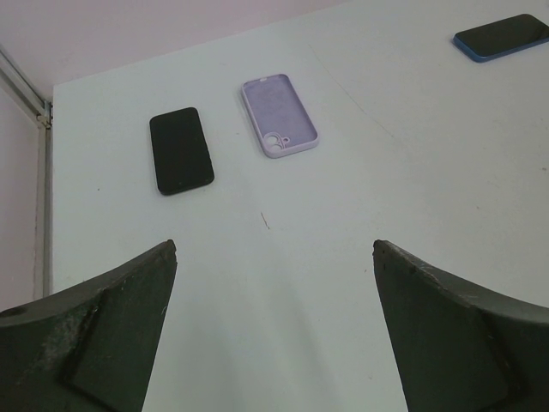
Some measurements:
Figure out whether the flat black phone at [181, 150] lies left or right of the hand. Left.
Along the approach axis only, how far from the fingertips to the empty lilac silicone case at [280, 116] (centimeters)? 31.8cm.
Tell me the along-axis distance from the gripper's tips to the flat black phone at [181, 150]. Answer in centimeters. 26.3cm.
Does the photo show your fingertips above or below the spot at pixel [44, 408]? Above.
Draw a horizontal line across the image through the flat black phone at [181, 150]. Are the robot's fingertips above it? No.
